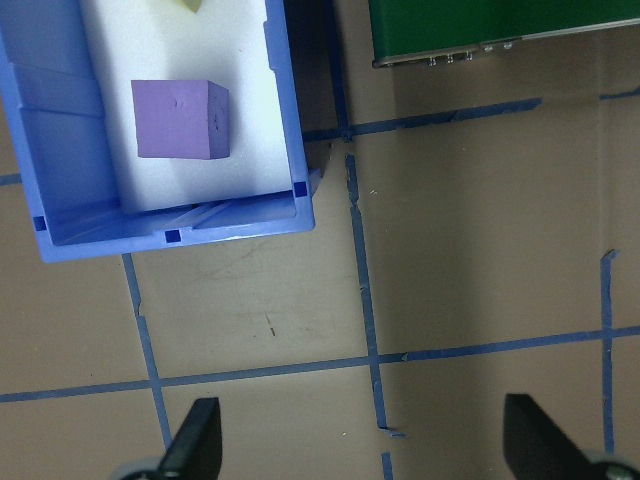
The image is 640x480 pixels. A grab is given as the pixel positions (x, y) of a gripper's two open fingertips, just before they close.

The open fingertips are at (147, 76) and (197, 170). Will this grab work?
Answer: Yes

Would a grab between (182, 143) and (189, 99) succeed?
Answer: No

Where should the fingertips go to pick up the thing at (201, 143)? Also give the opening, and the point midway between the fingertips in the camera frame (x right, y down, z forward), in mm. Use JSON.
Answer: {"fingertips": [[184, 173], [188, 67]], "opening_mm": 86, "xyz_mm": [-114, -98, 384]}

